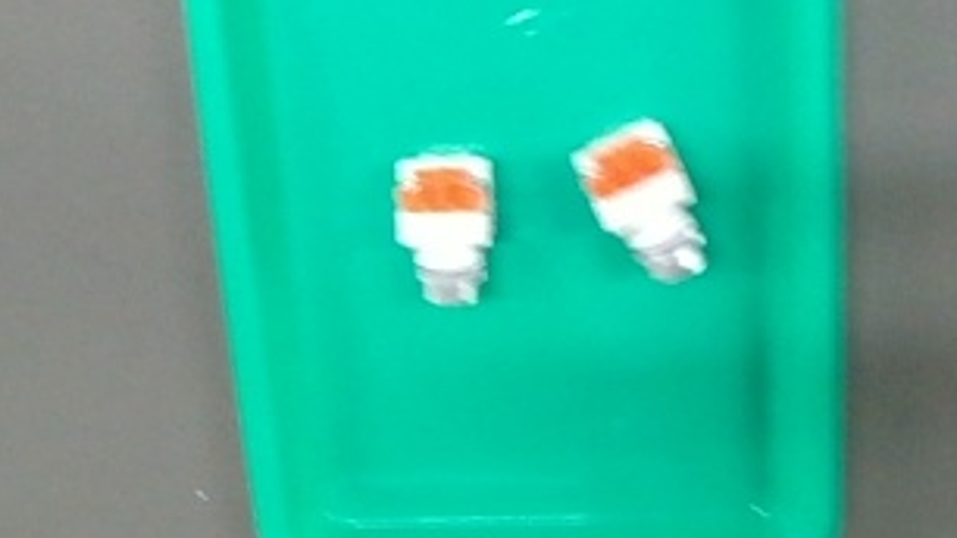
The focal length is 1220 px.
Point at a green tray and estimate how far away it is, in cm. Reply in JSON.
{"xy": [608, 430], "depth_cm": 56.4}
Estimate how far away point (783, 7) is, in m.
0.493
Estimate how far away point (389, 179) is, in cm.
54.4
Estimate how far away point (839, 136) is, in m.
0.519
